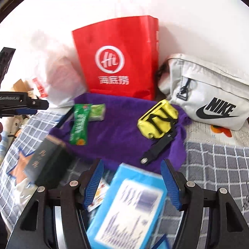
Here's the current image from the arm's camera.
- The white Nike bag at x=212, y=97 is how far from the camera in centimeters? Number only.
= 23.6
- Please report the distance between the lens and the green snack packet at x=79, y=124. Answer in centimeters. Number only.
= 31.8
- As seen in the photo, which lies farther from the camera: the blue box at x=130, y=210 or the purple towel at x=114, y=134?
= purple towel
